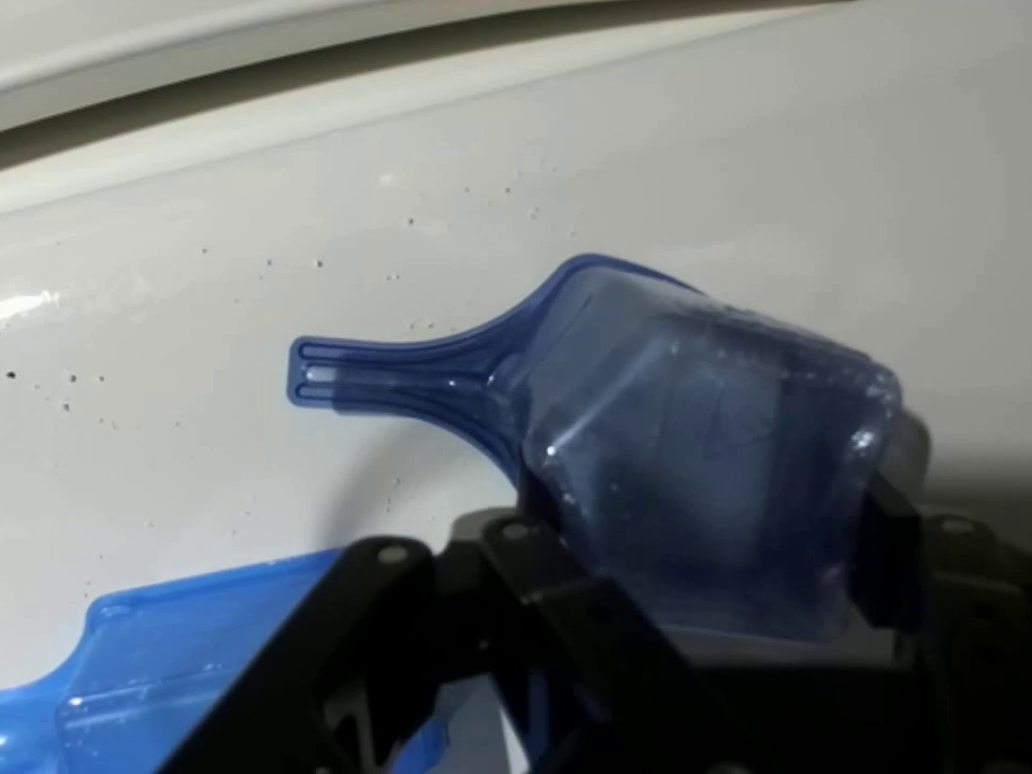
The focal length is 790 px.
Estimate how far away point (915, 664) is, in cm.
9.6
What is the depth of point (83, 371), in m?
0.183
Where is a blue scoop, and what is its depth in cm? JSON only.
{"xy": [690, 415], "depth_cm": 14.6}
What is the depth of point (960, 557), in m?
0.114
